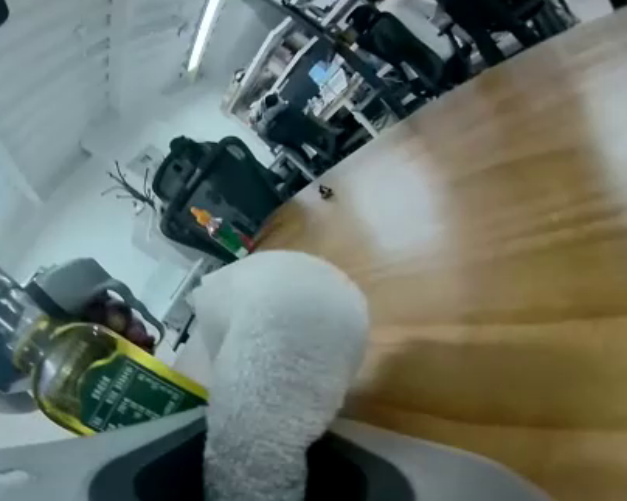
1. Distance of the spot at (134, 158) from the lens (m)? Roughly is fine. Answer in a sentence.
The depth of the spot at (134, 158) is 2.3 metres.
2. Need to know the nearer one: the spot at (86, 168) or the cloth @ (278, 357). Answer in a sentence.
Looking at the spot at (86, 168) and the cloth @ (278, 357), what sits nearer the lens is the cloth @ (278, 357).
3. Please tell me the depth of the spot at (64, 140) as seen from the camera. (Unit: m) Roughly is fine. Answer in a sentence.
The spot at (64, 140) has a depth from the camera of 1.7 metres.
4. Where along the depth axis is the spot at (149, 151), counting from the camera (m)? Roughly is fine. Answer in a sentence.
Looking through the camera, the spot at (149, 151) is about 2.4 metres away.
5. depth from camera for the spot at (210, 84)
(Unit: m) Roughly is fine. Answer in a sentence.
From the lens, the spot at (210, 84) is about 3.4 metres away.
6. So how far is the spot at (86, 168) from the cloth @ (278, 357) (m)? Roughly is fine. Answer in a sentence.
The distance of the spot at (86, 168) from the cloth @ (278, 357) is about 3.5 metres.
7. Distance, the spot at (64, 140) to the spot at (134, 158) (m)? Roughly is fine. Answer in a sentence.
A straight line from the spot at (64, 140) to the spot at (134, 158) would be 0.9 metres long.
